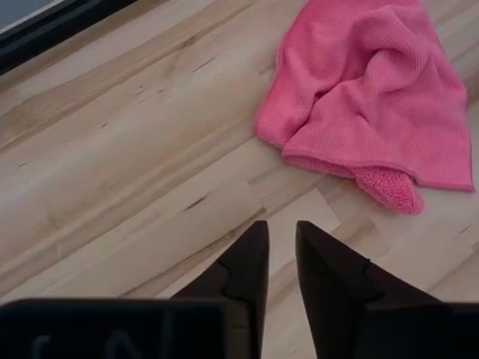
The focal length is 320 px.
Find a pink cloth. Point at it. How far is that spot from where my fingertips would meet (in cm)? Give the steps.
Where the fingertips would meet: at (282, 239), depth ≈ 11.0 cm
Pink cloth: at (362, 115), depth ≈ 28.7 cm
Forward = object depth - fingertip depth = 28.7 - 11.0 = 17.7 cm
Right of the fingertips ≈ 8.8 cm
Down from the fingertips ≈ -7.9 cm
Total distance = sqrt(forward^2 + right^2 + down^2) = sqrt(17.7^2 + 8.8^2 + (-7.9)^2) = 21.3 cm
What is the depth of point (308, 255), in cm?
8.7
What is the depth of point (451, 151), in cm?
30.9
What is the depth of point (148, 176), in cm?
29.3
